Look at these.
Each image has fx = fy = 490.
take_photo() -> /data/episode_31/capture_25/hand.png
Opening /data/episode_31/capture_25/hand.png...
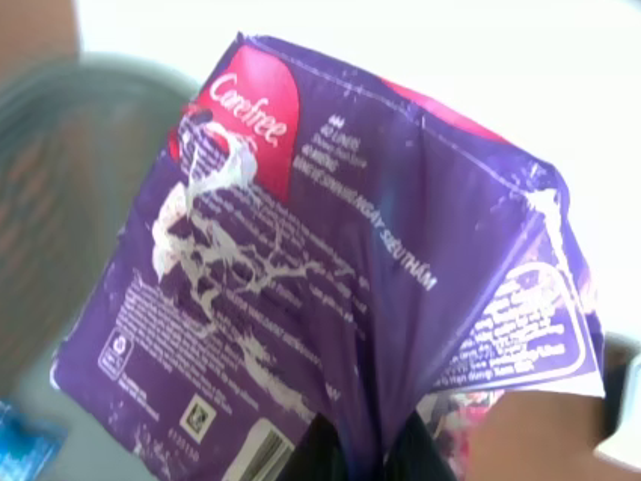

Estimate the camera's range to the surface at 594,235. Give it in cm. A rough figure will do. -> About 55 cm
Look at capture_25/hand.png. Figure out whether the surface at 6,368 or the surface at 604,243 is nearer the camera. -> The surface at 6,368
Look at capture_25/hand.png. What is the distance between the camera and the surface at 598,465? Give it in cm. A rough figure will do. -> About 56 cm
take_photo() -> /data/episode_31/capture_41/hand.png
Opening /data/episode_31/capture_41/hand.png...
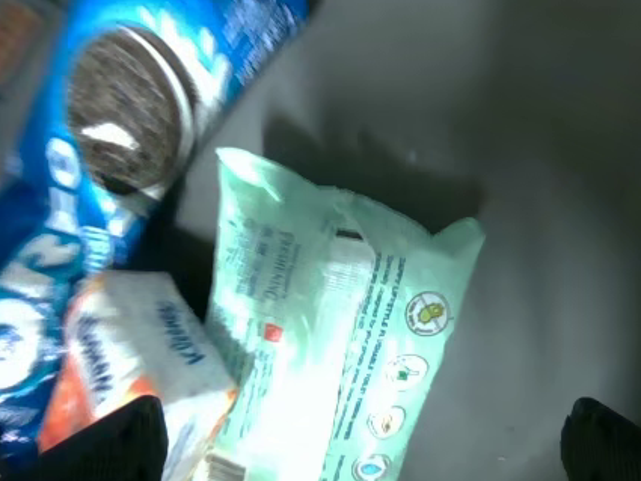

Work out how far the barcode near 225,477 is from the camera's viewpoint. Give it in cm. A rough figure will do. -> About 15 cm
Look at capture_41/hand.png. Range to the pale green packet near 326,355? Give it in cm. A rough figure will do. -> About 14 cm
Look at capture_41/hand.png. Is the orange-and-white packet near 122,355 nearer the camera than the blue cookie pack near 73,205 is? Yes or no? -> Yes
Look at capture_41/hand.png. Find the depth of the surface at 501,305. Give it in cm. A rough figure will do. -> About 16 cm
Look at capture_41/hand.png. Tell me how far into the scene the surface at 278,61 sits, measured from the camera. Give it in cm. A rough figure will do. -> About 16 cm
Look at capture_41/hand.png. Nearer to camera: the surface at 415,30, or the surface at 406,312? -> The surface at 406,312
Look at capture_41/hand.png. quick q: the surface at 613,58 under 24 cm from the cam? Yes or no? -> Yes
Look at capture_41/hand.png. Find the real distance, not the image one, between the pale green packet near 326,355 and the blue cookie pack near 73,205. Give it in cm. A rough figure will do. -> About 9 cm
